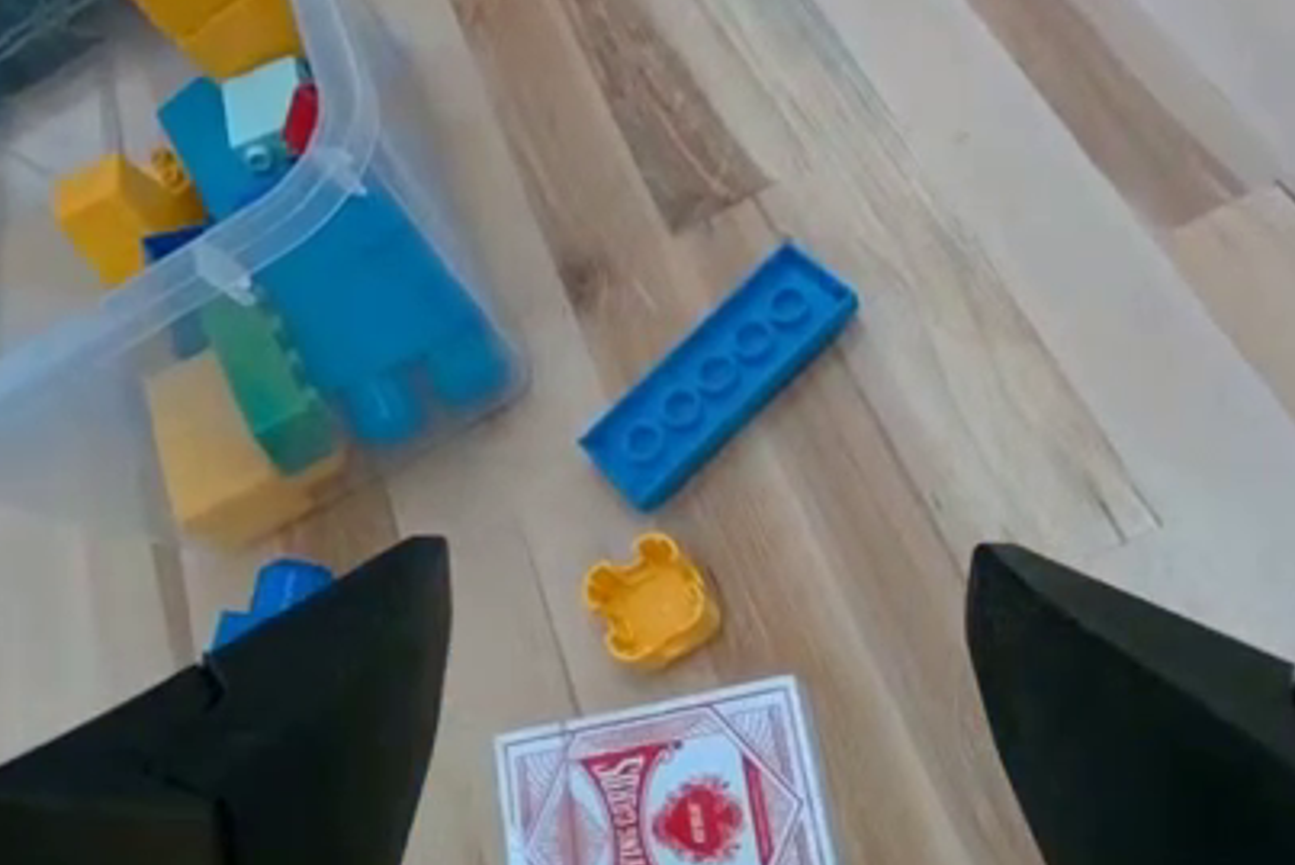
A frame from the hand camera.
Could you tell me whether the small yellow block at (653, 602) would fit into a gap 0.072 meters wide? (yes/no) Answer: yes
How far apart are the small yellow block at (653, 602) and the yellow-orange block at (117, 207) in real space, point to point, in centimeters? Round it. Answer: 25 centimeters
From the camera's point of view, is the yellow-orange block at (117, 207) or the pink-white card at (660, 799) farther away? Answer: the yellow-orange block
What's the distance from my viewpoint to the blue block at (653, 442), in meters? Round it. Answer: 0.34 meters
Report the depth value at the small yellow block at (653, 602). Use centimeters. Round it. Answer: 32 centimeters
